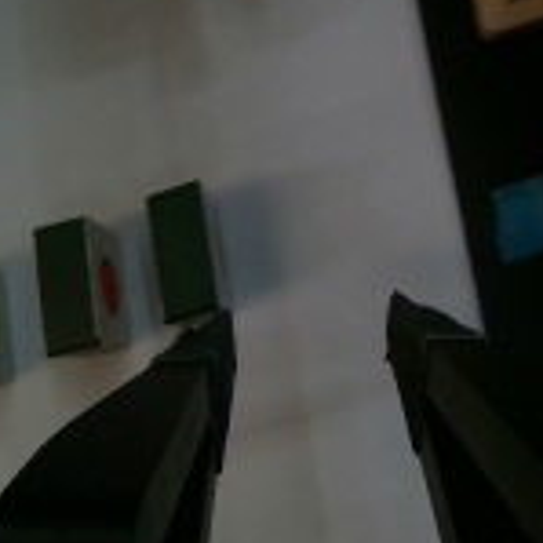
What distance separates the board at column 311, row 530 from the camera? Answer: 9.1 in.
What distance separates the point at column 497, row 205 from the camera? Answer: 9.3 in.
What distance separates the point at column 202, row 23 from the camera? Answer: 10.0 in.
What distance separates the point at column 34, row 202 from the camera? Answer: 9.9 in.
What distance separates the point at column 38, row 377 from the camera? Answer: 9.7 in.
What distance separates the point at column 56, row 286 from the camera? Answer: 8.4 in.
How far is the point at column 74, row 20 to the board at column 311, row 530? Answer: 7.7 in.
